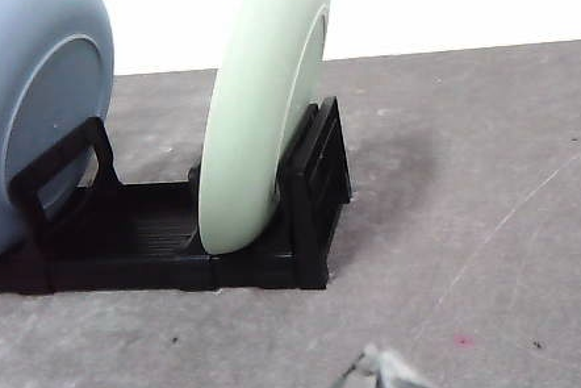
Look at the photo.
How far ahead along the tool axis is the light blue plate @ (20, 97) from the TCP?
A. 58 mm B. 111 mm C. 403 mm D. 211 mm
D. 211 mm
Give the horizontal offset in the image from the fingertips to the sage green plate @ (264, 97).
A. left: 52 mm B. right: 52 mm
A. left: 52 mm
Along the gripper frame's vertical axis, how far is the light blue plate @ (20, 97) from where the gripper points?
A. down: 34 mm B. up: 34 mm
B. up: 34 mm
Does the TCP fall short of the sage green plate @ (264, 97) after 250 mm along its heading?
A. Yes B. No
B. No
Give the lateral move that would center the gripper on the light blue plate @ (20, 97).
A. right: 191 mm B. left: 191 mm
B. left: 191 mm
